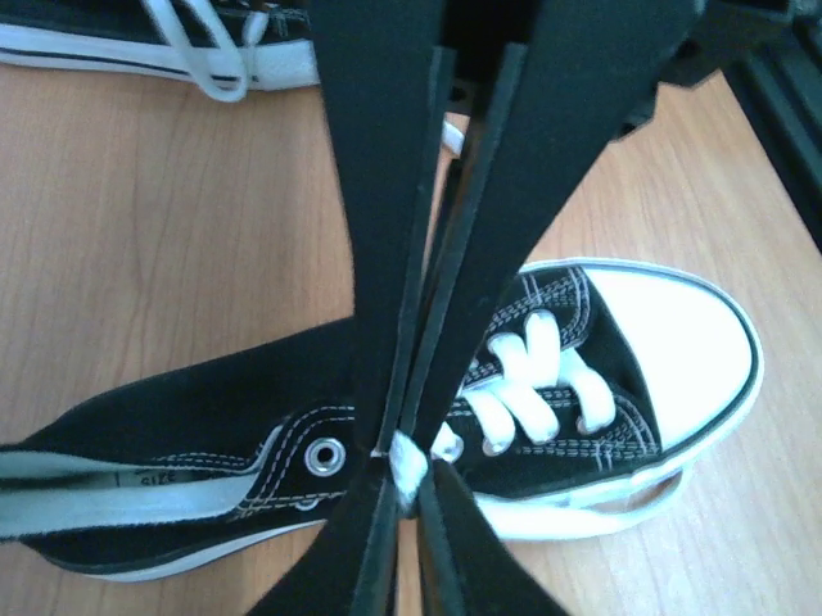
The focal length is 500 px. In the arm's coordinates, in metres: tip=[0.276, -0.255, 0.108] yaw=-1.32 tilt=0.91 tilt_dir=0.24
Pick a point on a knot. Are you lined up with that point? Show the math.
Knot: at (406, 458)
Spot straight below the gripper: (410, 491)
Gap right in the picture ≈ 0.000 m
Gap up in the picture ≈ 0.002 m
Picture right, in the arm's axes = (cos(yaw), sin(yaw)) = (cos(-1.32), sin(-1.32)) = (0.248, -0.969)
Picture up, in the arm's axes = (-sin(yaw), cos(yaw)) = (0.969, 0.248)
Move = gap right · picture right + gap up · picture up = 0.000 · (0.248, -0.969) + 0.002 · (0.969, 0.248) = (0.002, 0.000) m
Goal = tip + move = (0.276, -0.255) + (0.002, 0.000) = (0.278, -0.255) m
Distance to move = √(0.002² + 0.000²) = 0.002 m
Lined up (within 0.02 m)? 0.002 < 0.02, so yes
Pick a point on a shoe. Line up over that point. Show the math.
Shoe: at (614, 368)
Spot straight below the gripper: (410, 491)
Gap right in the picture ≈ 0.067 m
Gap up in the picture ≈ 0.044 m
Picture right, in the arm's axes = (cos(yaw), sin(yaw)) = (cos(-1.32), sin(-1.32)) = (0.248, -0.969)
Picture up, in the arm's axes = (-sin(yaw), cos(yaw)) = (0.969, 0.248)
Move = gap right · picture right + gap up · picture up = 0.067 · (0.248, -0.969) + 0.044 · (0.969, 0.248) = (0.059, -0.054) m
Goal = tip + move = (0.276, -0.255) + (0.059, -0.054) = (0.335, -0.309) m
Distance to move = √(0.059² + (-0.054)²) = 0.080 m
Already lined up (within 0.02 m)? 0.080 ≥ 0.02, so no
